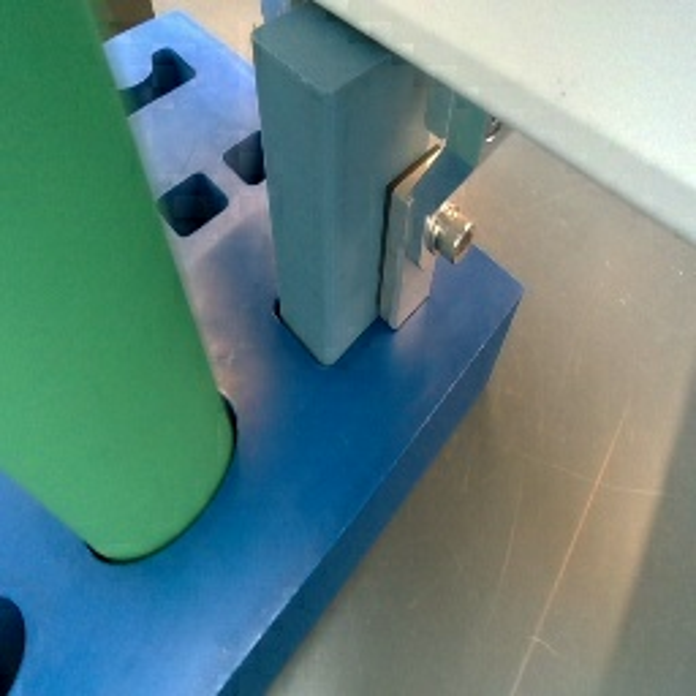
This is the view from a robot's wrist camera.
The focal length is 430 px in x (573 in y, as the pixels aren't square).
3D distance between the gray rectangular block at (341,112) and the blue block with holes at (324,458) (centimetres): 7
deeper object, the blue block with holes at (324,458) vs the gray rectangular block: blue block with holes
